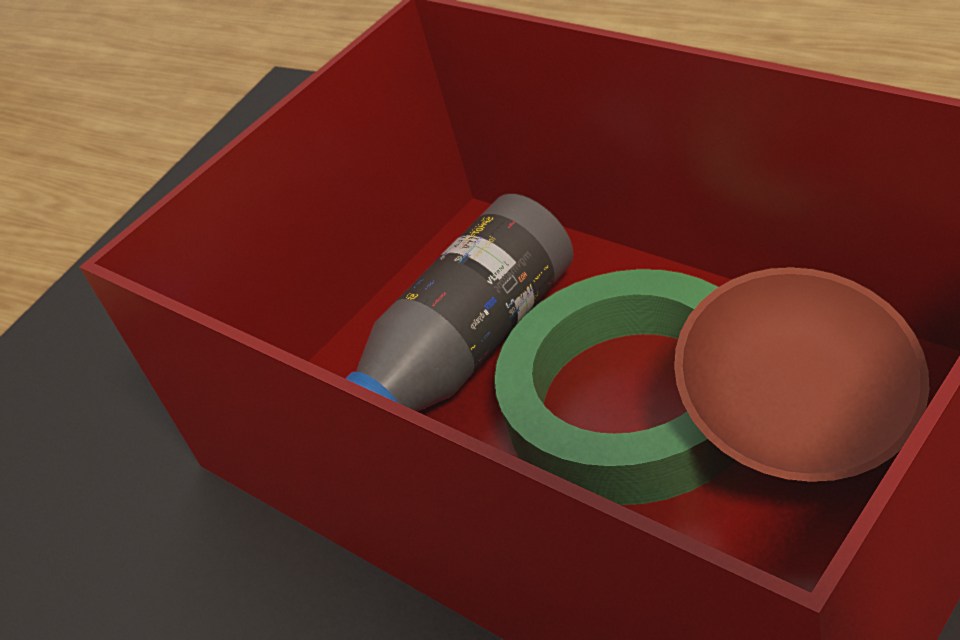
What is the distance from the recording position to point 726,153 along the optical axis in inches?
19.36

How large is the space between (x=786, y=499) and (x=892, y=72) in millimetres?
1361

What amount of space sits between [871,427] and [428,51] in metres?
0.265

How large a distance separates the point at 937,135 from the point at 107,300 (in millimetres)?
308

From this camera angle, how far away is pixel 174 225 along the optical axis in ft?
1.582

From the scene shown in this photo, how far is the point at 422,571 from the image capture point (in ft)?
1.468

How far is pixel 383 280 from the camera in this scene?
0.592 meters

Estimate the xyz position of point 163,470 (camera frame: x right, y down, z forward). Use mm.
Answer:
(-141, 67, 543)

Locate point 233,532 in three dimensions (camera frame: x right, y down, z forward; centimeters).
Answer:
(-10.2, 8.8, 50.7)

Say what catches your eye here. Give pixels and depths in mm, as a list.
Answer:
- bowl [801, 374]: 460 mm
- bottle [464, 304]: 510 mm

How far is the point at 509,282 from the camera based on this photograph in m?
0.522

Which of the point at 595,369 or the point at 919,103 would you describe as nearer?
the point at 919,103

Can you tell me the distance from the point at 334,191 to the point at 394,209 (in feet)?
0.143

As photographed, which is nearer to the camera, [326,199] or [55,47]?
[326,199]

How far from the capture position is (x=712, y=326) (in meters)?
0.463

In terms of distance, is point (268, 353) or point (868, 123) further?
point (868, 123)

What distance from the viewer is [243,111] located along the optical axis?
2.452 ft

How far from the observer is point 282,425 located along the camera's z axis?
0.436 meters
